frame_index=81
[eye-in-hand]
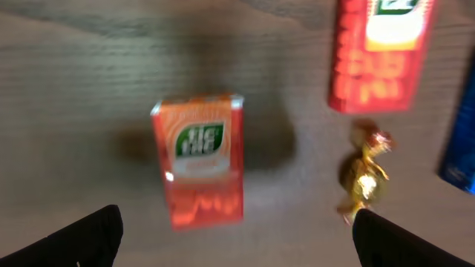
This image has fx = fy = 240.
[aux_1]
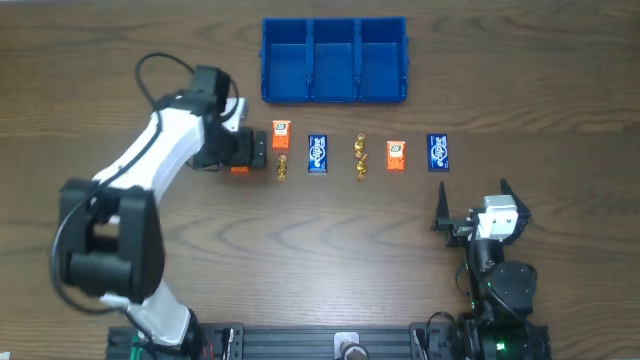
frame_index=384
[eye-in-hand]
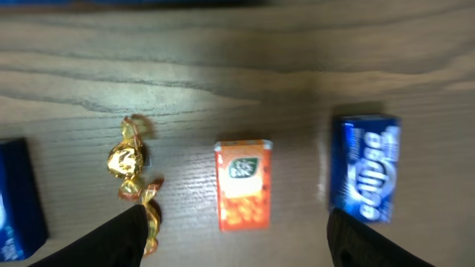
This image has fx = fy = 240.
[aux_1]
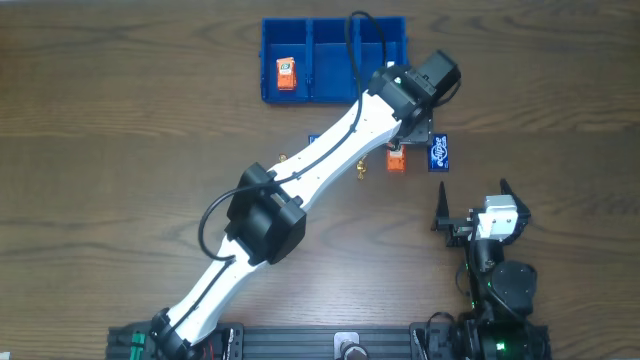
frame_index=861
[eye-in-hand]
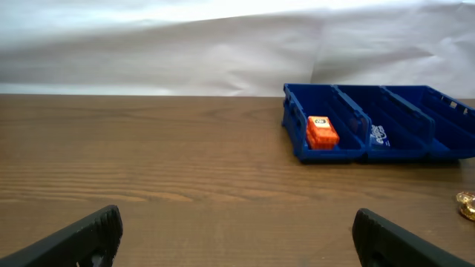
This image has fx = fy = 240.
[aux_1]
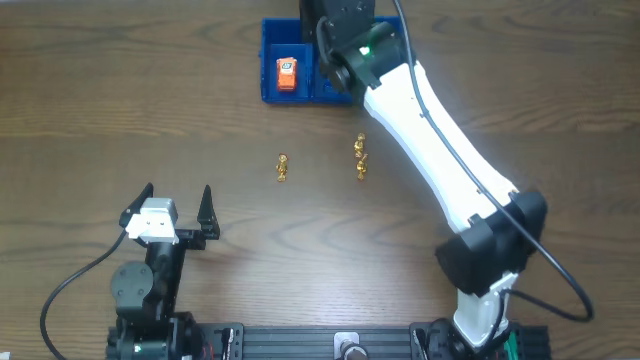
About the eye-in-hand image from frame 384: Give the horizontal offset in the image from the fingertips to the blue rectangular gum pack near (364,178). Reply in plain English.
Maybe 8.3cm right.
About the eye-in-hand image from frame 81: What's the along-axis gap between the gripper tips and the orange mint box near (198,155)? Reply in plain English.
About 1.9cm.
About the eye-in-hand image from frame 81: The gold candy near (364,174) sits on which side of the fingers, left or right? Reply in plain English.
Looks like right.
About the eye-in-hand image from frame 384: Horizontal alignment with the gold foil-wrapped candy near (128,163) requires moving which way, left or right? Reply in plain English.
Pretty sure it's left.
